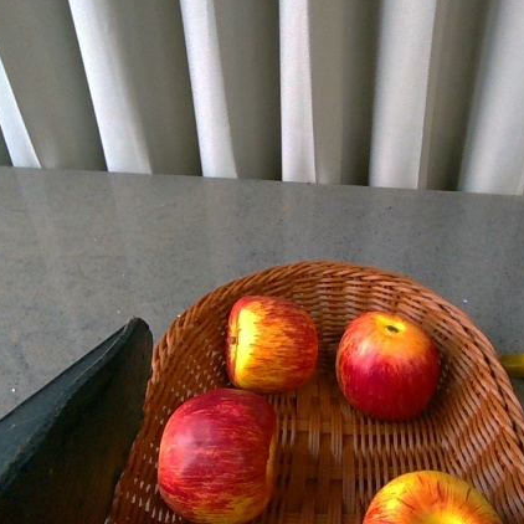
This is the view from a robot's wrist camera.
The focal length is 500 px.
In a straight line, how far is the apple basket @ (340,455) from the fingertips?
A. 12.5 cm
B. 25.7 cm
B
